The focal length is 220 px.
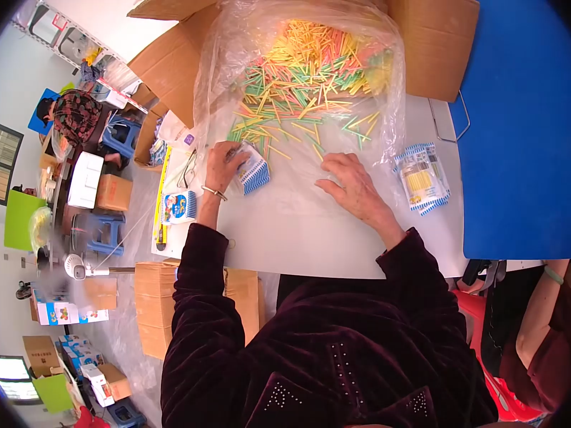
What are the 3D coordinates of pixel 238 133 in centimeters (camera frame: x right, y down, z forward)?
(-11.2, -19.0, 48.6)

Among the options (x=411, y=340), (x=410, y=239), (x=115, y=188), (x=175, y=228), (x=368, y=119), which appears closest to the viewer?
(x=411, y=340)

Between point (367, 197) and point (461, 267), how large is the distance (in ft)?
0.820

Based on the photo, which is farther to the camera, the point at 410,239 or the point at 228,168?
the point at 228,168

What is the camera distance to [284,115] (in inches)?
18.32

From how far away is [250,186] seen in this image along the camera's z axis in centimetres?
44.7

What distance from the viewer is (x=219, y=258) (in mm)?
411

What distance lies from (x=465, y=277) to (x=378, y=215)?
0.237 metres

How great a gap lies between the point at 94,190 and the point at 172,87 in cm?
156.3

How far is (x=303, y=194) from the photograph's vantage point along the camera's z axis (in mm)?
420

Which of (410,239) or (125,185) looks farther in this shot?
(125,185)

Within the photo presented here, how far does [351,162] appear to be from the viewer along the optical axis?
332 millimetres

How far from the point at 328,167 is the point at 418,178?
0.557ft

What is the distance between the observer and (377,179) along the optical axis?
14.90 inches

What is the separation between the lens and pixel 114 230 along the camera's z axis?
56.71 inches

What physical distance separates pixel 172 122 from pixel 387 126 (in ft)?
1.593

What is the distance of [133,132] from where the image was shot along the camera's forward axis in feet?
5.236

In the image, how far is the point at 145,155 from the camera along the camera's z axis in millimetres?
1046

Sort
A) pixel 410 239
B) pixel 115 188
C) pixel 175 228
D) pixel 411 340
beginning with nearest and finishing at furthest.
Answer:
pixel 411 340 → pixel 410 239 → pixel 175 228 → pixel 115 188

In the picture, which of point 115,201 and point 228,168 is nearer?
point 228,168

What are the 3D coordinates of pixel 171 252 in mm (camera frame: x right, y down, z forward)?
(-295, 99, 508)

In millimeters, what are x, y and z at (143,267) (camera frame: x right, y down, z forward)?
(-522, 198, 666)

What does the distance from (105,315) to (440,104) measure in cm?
280.0
